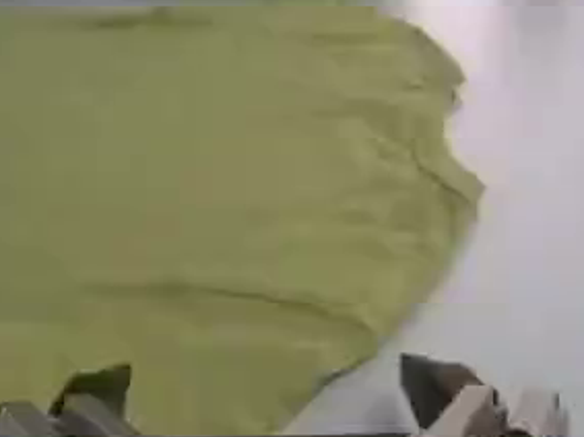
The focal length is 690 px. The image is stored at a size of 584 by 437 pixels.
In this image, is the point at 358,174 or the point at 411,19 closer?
the point at 358,174

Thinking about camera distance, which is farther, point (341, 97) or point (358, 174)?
point (341, 97)

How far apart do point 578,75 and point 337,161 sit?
192 mm

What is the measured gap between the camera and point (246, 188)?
35.2cm

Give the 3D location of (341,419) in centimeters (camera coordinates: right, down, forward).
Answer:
(1.6, 6.7, 22.9)

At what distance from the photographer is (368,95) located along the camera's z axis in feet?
1.441

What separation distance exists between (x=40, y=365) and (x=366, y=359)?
122 millimetres

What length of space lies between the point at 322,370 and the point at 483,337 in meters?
0.064

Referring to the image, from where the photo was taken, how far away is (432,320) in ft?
0.878

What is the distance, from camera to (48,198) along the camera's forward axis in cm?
35.3

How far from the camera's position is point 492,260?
29.7 cm

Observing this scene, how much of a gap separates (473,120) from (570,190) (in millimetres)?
85

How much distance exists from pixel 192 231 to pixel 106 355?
0.084 m

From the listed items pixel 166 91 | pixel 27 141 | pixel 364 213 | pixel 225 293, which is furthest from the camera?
pixel 166 91

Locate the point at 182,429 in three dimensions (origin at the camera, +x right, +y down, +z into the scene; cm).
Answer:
(-3.7, 7.0, 22.5)

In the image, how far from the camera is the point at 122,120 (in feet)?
1.391

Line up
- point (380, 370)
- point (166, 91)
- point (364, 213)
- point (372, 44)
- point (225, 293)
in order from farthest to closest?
point (372, 44) → point (166, 91) → point (364, 213) → point (225, 293) → point (380, 370)

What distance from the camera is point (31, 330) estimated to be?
268mm

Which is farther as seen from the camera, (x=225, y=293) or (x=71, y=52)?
(x=71, y=52)

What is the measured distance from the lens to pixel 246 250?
308 millimetres

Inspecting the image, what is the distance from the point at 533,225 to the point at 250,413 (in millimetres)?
164

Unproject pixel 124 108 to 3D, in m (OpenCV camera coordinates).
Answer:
(-0.109, -0.072, 0.441)

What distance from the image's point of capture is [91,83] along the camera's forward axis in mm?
476
